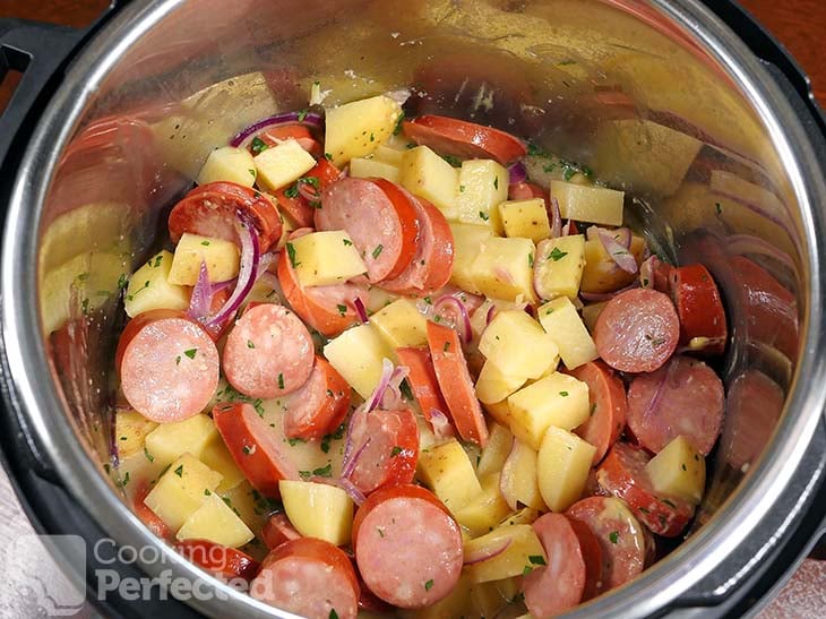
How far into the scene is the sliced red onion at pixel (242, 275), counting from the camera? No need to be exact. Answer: 489 mm
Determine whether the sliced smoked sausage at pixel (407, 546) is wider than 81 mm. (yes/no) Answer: no
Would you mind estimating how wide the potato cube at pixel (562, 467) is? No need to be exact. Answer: 18 mm
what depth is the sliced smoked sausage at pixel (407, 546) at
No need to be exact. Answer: 439 mm
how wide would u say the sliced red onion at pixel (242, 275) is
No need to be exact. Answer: 6 mm
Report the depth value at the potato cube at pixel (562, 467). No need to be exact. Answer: 462 mm
